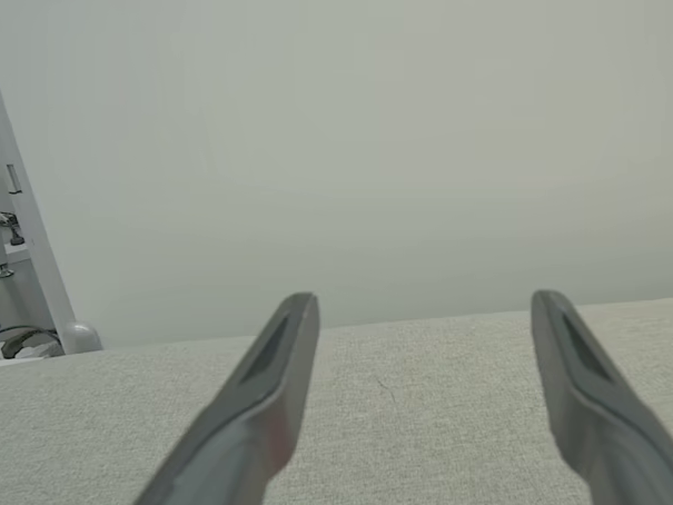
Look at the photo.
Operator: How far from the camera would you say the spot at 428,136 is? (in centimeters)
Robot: 61.8 centimeters.
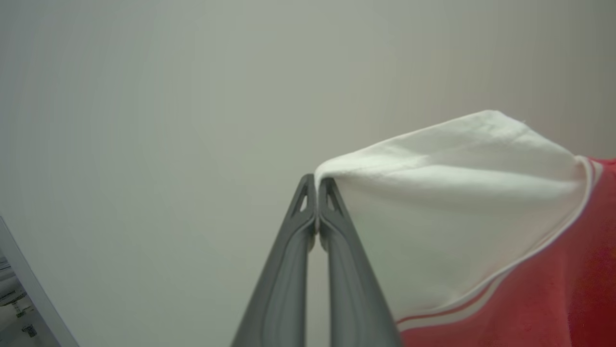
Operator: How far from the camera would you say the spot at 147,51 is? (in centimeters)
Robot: 31.1 centimeters.
